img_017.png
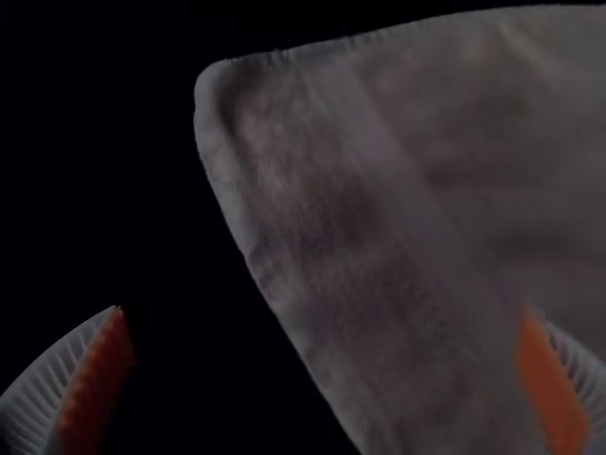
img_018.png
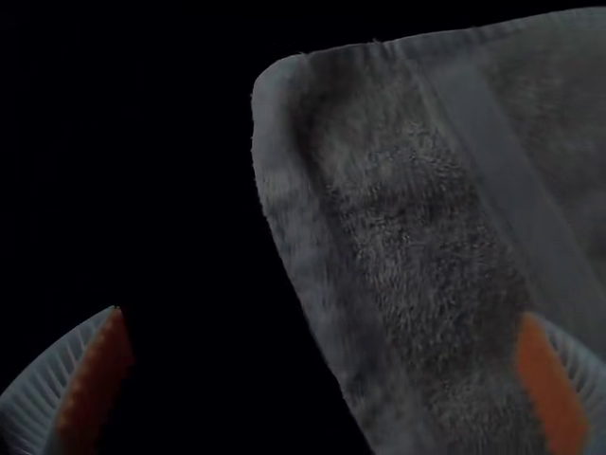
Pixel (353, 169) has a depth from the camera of 161 mm.
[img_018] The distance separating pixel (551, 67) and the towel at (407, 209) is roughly 94 mm.
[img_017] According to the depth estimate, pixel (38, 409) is 80 mm from the camera.
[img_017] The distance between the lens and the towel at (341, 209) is 234 mm.
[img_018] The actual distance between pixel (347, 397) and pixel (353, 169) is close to 69 mm.
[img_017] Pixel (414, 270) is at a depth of 229 mm.
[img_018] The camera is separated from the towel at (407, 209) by 159 mm.
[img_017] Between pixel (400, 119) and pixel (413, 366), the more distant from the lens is pixel (400, 119).
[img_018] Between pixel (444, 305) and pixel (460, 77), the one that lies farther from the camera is pixel (460, 77).
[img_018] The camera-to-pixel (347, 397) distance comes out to 139 mm.
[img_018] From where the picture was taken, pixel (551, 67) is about 185 mm away.
